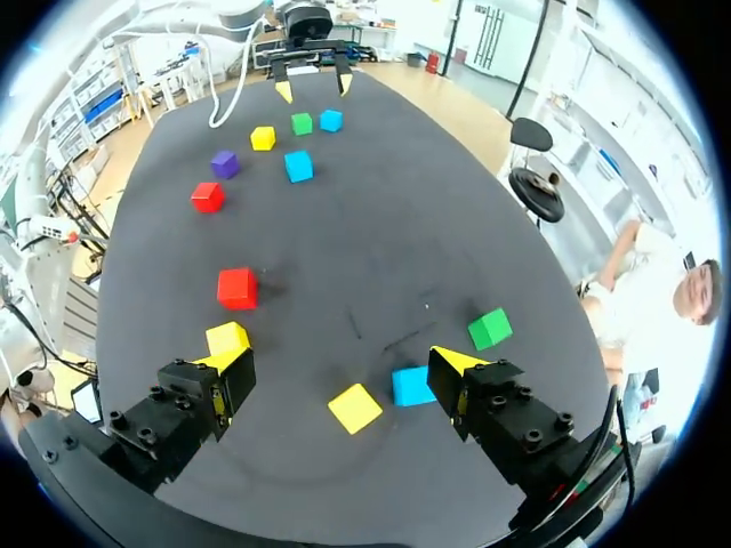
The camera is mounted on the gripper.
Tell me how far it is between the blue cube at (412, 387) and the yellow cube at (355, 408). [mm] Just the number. 47
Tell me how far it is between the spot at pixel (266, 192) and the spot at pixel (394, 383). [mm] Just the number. 273
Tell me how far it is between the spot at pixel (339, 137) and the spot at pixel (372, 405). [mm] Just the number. 394
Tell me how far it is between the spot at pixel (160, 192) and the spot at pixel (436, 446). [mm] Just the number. 508
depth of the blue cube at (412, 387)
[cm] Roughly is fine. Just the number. 17
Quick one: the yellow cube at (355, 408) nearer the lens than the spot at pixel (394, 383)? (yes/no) yes
